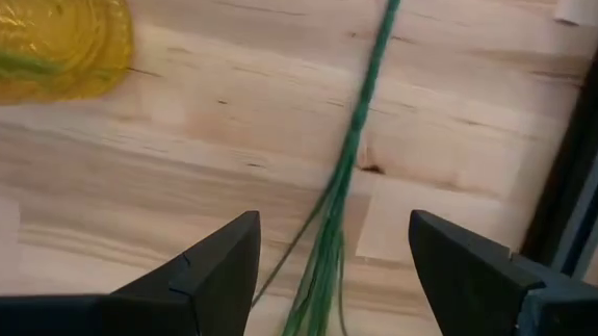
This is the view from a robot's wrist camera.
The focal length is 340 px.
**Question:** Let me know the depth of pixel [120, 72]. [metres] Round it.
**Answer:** 0.15 metres.

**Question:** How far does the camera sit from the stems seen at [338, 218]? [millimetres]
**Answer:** 174 millimetres.

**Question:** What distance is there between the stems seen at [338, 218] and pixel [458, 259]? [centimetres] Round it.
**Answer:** 10 centimetres.

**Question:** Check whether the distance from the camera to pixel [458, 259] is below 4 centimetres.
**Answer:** No.

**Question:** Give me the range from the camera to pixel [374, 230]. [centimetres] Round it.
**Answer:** 18 centimetres.

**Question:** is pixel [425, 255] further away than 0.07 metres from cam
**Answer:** Yes.

